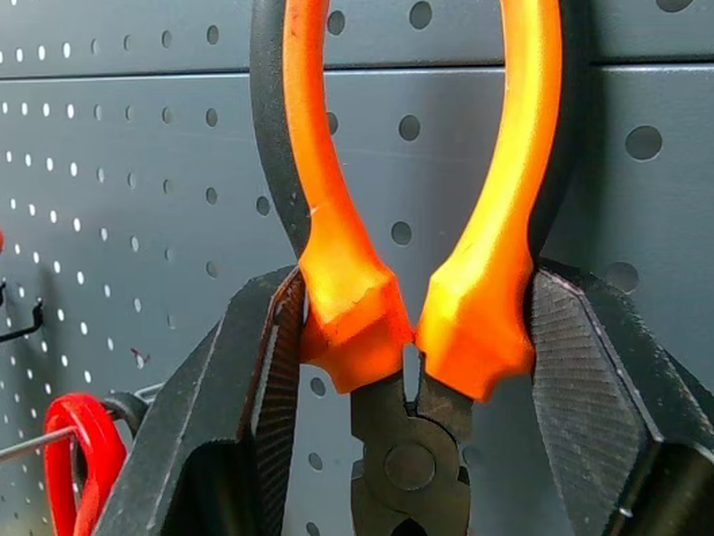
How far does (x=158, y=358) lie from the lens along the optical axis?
0.693ft

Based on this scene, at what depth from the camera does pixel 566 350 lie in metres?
0.08

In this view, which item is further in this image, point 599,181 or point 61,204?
point 61,204

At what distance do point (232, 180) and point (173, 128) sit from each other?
35mm

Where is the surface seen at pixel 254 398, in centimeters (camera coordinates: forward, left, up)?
(6.6, 1.3, -1.6)

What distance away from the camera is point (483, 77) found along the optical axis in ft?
0.38

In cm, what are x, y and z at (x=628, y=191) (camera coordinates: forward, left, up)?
(10.3, -5.3, 1.5)

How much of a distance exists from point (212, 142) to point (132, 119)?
0.05 meters

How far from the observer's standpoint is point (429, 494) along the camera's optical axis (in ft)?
0.30

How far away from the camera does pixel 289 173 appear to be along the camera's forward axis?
0.08 metres

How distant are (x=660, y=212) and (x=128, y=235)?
185 millimetres

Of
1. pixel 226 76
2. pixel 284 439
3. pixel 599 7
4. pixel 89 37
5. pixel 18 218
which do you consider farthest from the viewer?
pixel 18 218

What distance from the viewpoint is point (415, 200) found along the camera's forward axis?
0.430 feet

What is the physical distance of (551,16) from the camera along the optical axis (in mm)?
82

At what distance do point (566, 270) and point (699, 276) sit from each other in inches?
1.42

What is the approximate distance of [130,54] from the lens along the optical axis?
193 mm

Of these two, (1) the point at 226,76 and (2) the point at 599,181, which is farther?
(1) the point at 226,76

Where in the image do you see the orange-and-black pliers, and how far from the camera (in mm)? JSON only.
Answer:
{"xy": [470, 297], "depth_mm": 82}
